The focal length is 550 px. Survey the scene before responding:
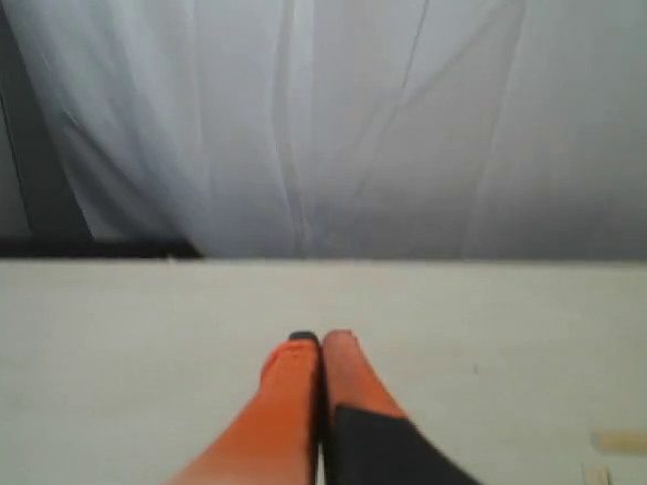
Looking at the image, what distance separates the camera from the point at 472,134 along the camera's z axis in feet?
2.522

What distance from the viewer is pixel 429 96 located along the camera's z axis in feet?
2.391

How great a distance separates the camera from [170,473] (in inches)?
17.82

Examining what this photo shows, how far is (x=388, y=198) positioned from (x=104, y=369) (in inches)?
18.37

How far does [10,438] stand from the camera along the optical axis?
0.463 meters

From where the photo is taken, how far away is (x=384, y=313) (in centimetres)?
64.1

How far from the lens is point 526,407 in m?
0.548

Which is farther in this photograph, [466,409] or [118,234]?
[118,234]

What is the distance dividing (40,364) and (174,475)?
18.2cm

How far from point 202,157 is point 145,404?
1.222ft

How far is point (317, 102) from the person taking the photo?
72.4 cm

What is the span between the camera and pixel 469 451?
1.641ft

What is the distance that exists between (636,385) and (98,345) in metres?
0.556

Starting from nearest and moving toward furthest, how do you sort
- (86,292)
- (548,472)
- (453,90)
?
(548,472), (86,292), (453,90)

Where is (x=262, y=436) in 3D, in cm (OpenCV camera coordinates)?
(-0.8, 2.7, 7.7)

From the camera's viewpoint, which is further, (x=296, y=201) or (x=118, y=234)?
(x=118, y=234)

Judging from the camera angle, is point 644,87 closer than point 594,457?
No

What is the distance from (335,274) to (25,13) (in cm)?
50.8

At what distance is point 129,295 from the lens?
2.038ft

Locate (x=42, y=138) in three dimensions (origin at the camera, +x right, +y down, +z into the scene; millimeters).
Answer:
(-417, -155, 813)

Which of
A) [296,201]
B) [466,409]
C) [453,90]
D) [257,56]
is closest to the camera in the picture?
[466,409]

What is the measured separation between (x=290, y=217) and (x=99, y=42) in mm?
348

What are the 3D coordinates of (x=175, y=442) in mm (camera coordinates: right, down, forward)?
(-126, 170, 476)
